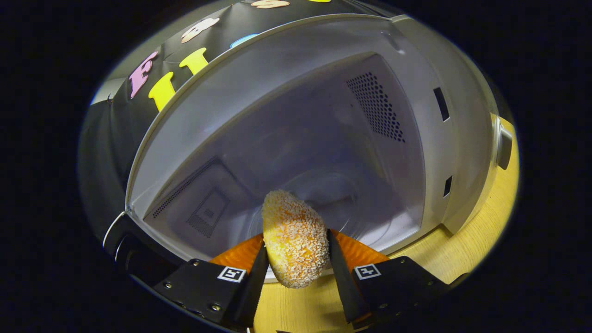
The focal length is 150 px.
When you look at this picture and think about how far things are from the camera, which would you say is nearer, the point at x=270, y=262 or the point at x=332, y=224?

The point at x=270, y=262.

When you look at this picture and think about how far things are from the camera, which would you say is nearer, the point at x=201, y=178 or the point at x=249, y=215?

The point at x=201, y=178.

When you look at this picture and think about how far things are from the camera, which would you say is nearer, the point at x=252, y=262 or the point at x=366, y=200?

The point at x=252, y=262.

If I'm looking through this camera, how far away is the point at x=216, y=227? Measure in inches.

8.8 in.

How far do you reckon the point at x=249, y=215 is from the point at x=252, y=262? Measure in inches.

9.3 in.

